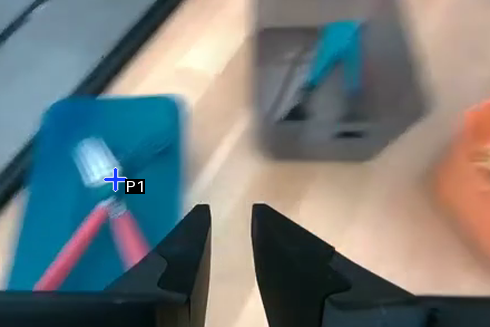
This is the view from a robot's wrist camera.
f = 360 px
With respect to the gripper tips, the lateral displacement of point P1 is 9 cm left.
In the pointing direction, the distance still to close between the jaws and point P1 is 22 cm.
